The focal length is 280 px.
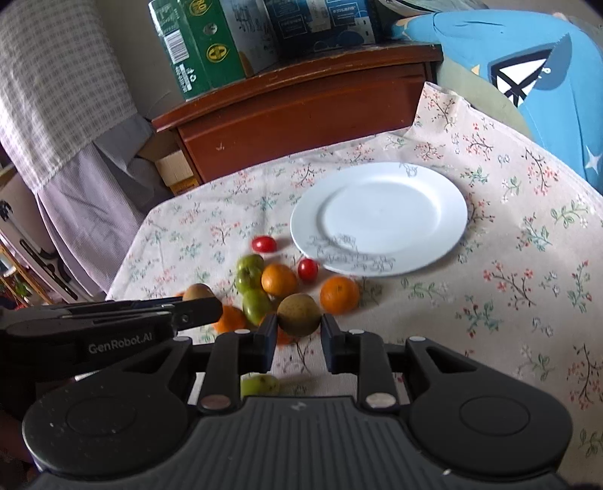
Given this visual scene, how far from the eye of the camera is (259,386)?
185mm

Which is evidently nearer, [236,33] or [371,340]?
[371,340]

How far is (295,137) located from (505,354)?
0.43 m

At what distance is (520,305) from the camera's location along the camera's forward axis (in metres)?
0.18

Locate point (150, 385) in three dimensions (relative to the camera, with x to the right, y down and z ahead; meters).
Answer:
(-0.037, 0.033, 0.057)

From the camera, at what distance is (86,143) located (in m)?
0.47

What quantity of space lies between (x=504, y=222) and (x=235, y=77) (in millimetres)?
418

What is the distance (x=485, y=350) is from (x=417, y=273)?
0.327 ft

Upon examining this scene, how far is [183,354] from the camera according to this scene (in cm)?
7.8

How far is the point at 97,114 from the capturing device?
1.543ft

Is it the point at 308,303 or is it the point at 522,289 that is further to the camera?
the point at 522,289

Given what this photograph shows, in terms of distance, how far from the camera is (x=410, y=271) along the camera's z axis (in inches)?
9.24

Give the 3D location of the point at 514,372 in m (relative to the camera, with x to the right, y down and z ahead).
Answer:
(0.161, 0.089, 0.148)

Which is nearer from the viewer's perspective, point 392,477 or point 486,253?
point 392,477

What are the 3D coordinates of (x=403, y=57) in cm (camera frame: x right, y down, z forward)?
(16.3, -30.3, 33.3)

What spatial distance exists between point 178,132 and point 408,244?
1.386ft

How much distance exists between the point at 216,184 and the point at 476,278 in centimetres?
44.1

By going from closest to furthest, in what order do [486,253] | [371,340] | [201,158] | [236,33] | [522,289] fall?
[371,340]
[522,289]
[486,253]
[236,33]
[201,158]

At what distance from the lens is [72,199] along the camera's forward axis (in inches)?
20.02

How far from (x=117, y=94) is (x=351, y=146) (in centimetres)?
59.7

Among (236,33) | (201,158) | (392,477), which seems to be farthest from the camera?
(201,158)

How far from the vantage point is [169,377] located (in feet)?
0.21

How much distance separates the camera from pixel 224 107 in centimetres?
40.3
